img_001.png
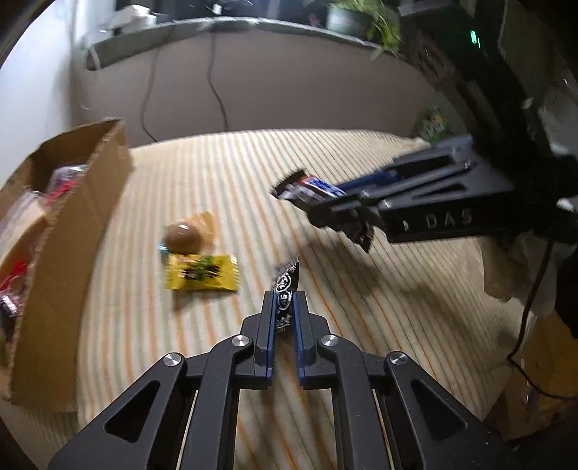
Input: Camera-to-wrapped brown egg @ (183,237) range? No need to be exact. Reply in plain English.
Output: 15 centimetres.
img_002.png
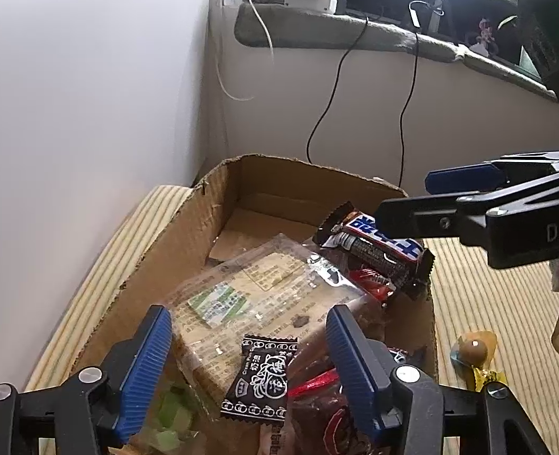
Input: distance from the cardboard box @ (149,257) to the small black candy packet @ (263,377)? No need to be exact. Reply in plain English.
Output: 10 centimetres or so.
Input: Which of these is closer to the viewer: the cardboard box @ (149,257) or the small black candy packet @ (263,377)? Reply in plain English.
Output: The small black candy packet is closest.
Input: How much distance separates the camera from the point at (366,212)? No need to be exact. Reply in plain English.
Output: Close to 29 centimetres.
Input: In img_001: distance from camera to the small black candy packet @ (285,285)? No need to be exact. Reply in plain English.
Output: Close to 13 centimetres.
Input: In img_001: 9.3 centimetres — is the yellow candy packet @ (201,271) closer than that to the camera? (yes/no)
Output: no
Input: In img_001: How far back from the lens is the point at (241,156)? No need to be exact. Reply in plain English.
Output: The camera is 24 centimetres from the point at (241,156).
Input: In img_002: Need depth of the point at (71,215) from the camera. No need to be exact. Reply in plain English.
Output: Approximately 23 centimetres.
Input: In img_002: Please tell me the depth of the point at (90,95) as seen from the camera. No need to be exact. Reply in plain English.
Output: I'd say 22 centimetres.
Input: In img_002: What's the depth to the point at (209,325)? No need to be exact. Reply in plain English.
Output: It's roughly 16 centimetres from the lens.
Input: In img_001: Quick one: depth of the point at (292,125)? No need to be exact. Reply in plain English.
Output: Estimated at 61 centimetres.
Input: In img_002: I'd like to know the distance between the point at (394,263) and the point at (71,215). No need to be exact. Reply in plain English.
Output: About 24 centimetres apart.
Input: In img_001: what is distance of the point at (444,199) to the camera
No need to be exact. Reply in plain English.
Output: Roughly 7 centimetres from the viewpoint.
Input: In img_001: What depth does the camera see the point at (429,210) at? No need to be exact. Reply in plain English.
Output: About 8 centimetres from the camera.
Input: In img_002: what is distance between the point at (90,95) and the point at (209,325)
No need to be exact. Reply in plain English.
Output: About 21 centimetres.
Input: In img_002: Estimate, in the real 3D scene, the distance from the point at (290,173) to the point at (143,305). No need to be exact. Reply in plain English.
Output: approx 17 centimetres
